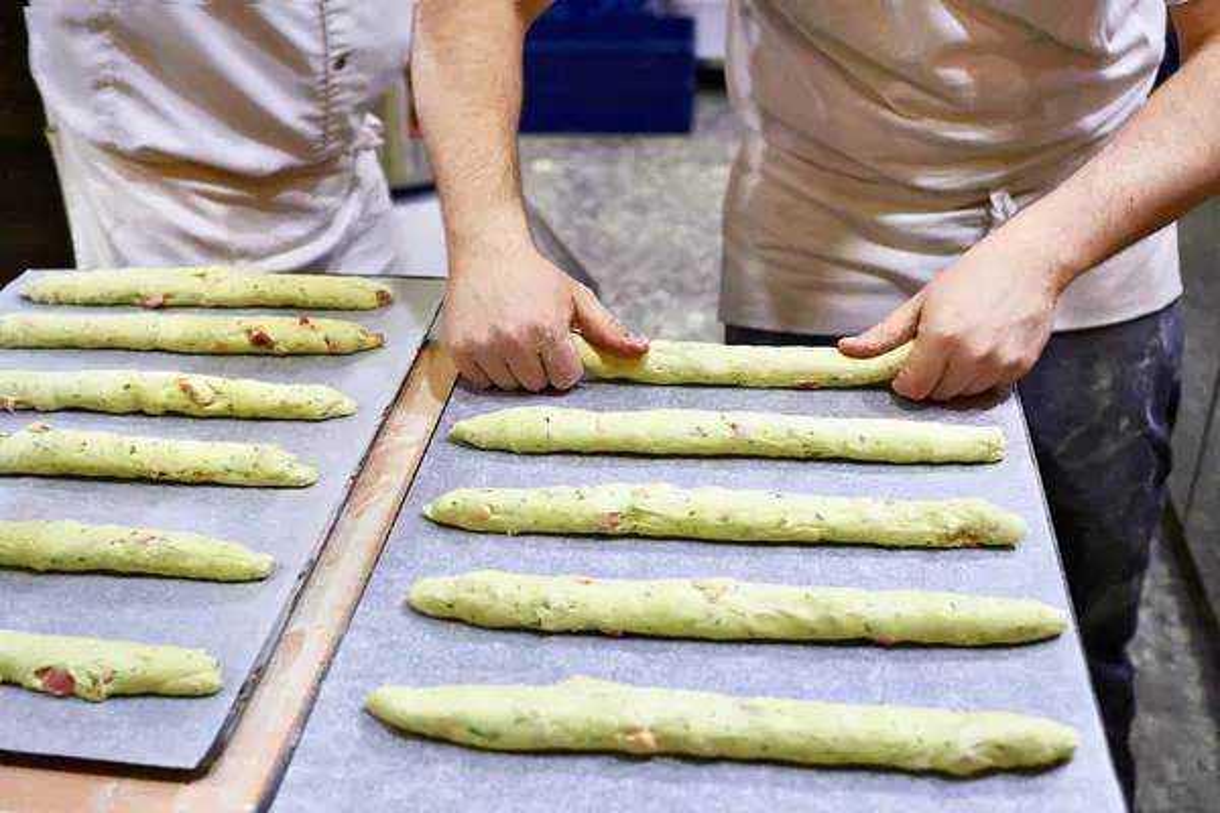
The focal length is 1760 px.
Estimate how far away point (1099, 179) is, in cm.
100.8
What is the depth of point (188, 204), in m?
1.220
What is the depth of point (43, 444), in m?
0.987
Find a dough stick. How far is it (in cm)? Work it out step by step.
Pixel: (724, 726)
Edges: (371, 708), (1072, 744)
Size in the image = √((1072 − 371)² + (744 − 708)²) = 702 px
True size ≈ 33.0 cm
Distance from the camera = focal length × true size / size in the image = 1760 × 33.0 / 702 = 82.7 cm
